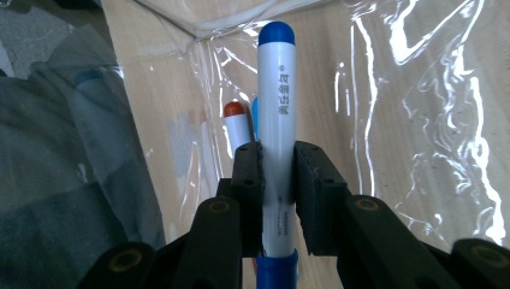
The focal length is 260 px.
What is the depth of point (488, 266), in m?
0.052
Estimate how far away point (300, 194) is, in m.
0.094
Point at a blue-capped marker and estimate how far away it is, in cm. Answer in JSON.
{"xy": [277, 45], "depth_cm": 10.0}
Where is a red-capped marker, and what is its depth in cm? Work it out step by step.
Position in the image: (235, 114)
Edges: (227, 129), (246, 125)
Size in the image = √((246 − 227)² + (129 − 125)²) = 19 px
True size ≈ 1.3 cm
Distance from the camera = focal length × true size / size in the image = 260 × 1.3 / 19 = 17.8 cm
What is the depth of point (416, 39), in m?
0.162
